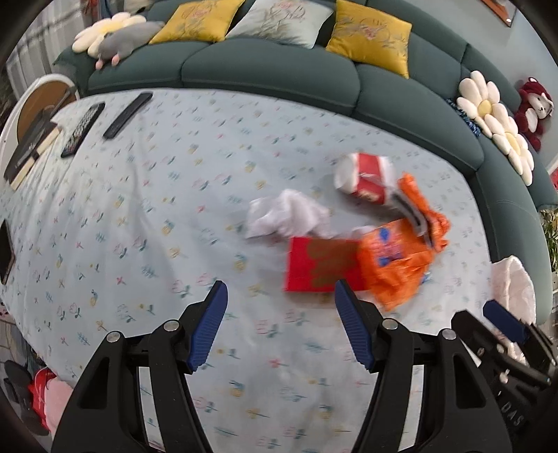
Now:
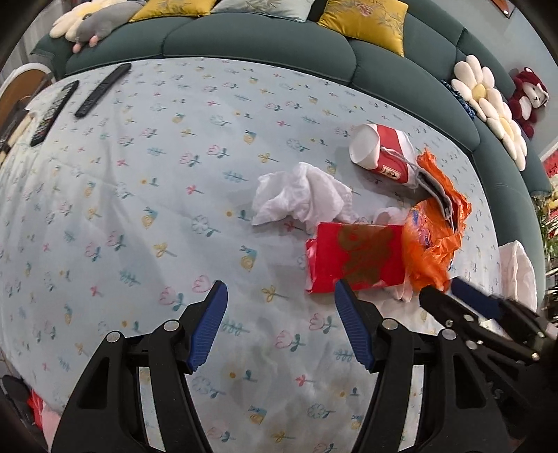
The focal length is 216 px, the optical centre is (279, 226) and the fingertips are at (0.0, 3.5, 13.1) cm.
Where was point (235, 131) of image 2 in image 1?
[238, 161]
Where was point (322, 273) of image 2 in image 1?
[294, 277]
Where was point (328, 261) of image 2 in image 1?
[299, 267]
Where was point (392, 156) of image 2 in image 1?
[370, 181]
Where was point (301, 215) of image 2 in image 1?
[283, 231]
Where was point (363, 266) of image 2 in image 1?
[327, 273]
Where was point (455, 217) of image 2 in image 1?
[430, 234]
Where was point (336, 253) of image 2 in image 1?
[305, 261]
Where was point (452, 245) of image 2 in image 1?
[425, 259]
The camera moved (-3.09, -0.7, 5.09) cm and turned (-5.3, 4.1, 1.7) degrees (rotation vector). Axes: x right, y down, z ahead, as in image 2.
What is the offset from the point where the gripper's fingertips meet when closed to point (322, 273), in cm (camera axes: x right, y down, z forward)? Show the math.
Match in image 1: (294, 277)
Lens distortion: small
With the camera's turn undone = (294, 277) rotated by (5.3, -4.1, -1.7) degrees = (280, 256)
Parallax in x = 280 - 322 = -42 px
Pixels from centre = 280 - 279 = 1 px
Depth = (focal length * move right - pixels from centre * move ahead) / parallax = (216 * (-3.09) - 1 * 5.09) / (-42) = (-667.44 - 5.09) / (-42) = -672.53 / (-42) = 16.0 cm
Right of the camera ≈ 3.3 cm
Down from the camera ≈ 3.6 cm
Offset = (right, down, depth) - fingertips = (3.3, 3.6, 16.0) - (0.0, 3.5, 13.1) = (3.3, 0.1, 2.9) cm
Is that point where the fingertips would close? no
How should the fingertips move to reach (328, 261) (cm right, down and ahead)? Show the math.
Match in image 1: (299, 267)
Lens distortion: small
With the camera's turn undone = (299, 267) rotated by (5.3, -4.1, -1.7) degrees = (284, 246)
Parallax in x = 284 - 328 = -44 px
Pixels from centre = 284 - 279 = 5 px
Depth = (focal length * move right - pixels from centre * move ahead) / parallax = (216 * (-3.09) - 5 * 5.09) / (-44) = (-667.44 - 25.45) / (-44) = -692.89 / (-44) = 15.7 cm
Right of the camera = (x - centre x) * depth / focal length = (328 - 279) * 15.7 / 216 = 3.6 cm
Down from the camera = (y - centre y) * depth / focal length = (261 - 226) * 15.7 / 216 = 2.5 cm
Offset = (right, down, depth) - fingertips = (3.6, 2.5, 15.7) - (0.0, 3.5, 13.1) = (3.6, -1.0, 2.6) cm
Is that point where the fingertips would close? no
